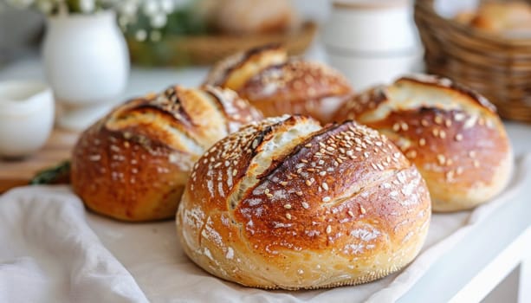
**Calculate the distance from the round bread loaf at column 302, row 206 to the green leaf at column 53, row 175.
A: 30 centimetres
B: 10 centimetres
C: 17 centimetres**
A

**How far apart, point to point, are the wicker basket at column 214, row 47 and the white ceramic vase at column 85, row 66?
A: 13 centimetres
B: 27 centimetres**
B

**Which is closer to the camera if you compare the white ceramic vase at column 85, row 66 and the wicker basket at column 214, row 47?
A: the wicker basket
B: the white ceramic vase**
B

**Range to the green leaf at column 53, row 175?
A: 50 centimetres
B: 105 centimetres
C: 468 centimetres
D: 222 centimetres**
B

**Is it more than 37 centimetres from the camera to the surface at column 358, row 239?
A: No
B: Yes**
B

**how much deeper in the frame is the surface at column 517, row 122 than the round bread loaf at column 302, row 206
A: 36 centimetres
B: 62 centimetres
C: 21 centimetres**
A

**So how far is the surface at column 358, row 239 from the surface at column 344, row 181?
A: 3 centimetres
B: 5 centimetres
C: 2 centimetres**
B

